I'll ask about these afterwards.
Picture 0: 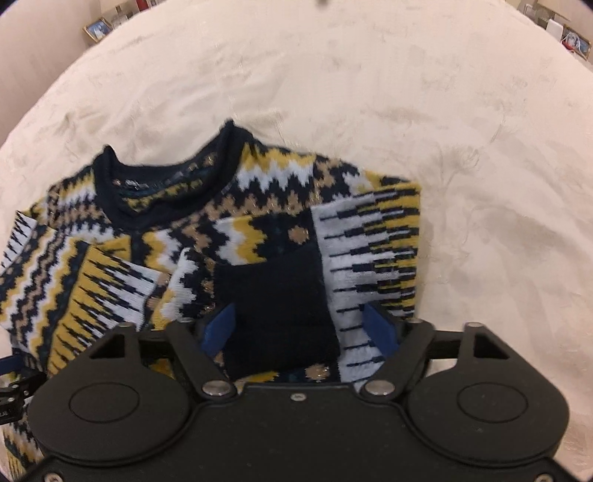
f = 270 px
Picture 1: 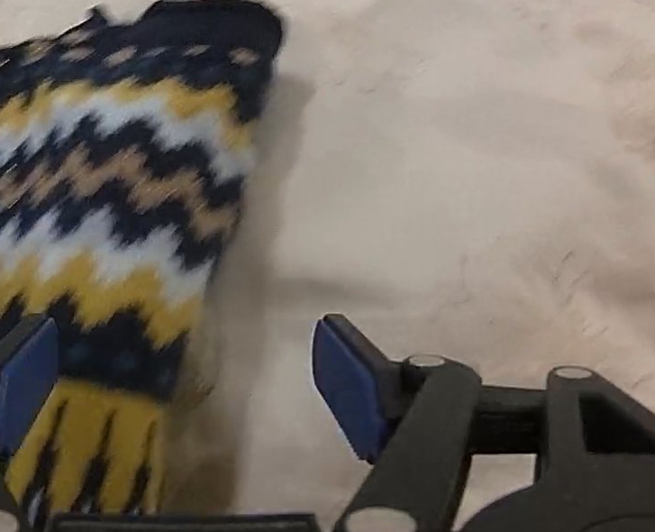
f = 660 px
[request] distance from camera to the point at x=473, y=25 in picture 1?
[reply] 10.3 inches
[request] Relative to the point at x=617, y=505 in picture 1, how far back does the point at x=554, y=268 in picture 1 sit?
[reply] 6.3 inches
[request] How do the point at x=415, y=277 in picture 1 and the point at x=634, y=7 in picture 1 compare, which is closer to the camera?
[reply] the point at x=415, y=277 in picture 1
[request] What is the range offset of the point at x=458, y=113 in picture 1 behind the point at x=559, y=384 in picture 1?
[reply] 5.9 inches
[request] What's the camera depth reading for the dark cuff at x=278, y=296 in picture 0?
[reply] 6.2 inches
